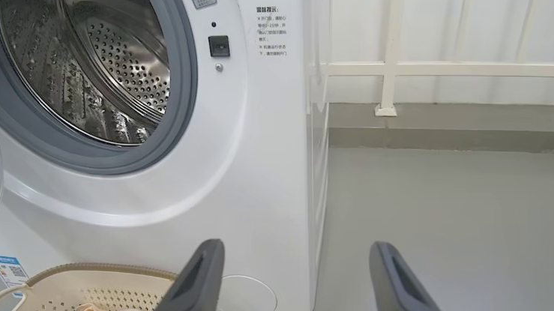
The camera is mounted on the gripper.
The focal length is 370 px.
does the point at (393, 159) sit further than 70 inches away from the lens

No.

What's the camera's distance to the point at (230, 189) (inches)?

18.1

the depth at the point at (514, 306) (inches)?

22.9

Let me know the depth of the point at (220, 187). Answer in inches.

18.1

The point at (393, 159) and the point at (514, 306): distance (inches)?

22.0

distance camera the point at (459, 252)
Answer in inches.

28.0

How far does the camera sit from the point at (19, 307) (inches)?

20.2

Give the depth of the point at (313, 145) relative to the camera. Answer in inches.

18.4

